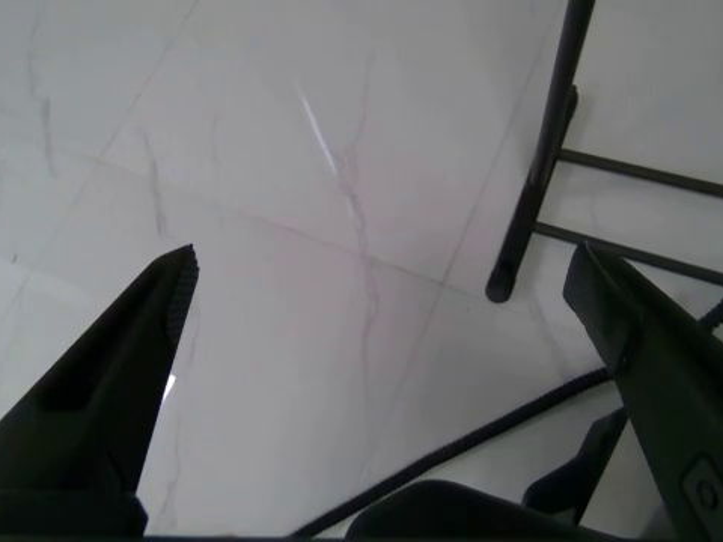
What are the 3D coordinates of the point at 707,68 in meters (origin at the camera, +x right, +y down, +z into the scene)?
(0.590, -0.347, 0.853)

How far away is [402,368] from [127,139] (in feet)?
2.466

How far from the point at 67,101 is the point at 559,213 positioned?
1.077 meters

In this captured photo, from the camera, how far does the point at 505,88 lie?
911 millimetres

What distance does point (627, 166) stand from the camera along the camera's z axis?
0.818 m

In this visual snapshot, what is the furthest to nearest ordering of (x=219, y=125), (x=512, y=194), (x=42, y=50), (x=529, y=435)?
(x=42, y=50) → (x=219, y=125) → (x=512, y=194) → (x=529, y=435)

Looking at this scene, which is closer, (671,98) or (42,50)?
(671,98)

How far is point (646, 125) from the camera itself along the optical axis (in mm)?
843

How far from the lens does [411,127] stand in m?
0.917

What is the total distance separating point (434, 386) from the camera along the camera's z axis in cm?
76.6

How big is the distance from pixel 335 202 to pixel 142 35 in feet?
2.214

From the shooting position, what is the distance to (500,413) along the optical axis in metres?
0.738

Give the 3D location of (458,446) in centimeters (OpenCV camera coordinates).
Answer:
(14.4, 26.3, 73.1)

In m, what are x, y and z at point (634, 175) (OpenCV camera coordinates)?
(0.446, -0.156, 0.812)

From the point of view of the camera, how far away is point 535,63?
0.918m

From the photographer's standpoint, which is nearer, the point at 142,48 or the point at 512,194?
the point at 512,194

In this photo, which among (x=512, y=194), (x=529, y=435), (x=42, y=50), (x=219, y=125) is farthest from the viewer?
(x=42, y=50)

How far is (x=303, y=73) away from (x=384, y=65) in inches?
6.63

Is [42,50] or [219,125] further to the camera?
[42,50]

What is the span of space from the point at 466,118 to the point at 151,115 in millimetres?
659

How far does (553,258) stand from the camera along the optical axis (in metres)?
0.796

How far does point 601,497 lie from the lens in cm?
47.5

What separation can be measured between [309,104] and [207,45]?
31.3cm
